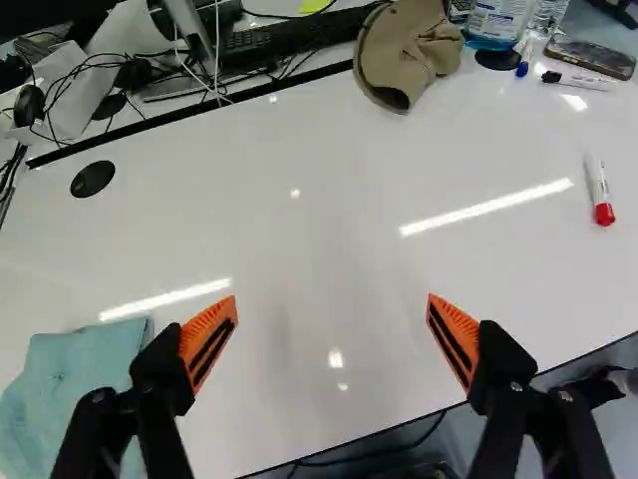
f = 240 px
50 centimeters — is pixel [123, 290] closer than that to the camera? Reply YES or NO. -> YES
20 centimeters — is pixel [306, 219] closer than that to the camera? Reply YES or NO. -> NO
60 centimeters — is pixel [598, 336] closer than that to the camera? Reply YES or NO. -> YES
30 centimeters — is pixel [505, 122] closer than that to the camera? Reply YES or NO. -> NO
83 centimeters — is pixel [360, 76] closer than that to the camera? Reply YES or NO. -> YES
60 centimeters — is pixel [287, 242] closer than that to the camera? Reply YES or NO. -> YES
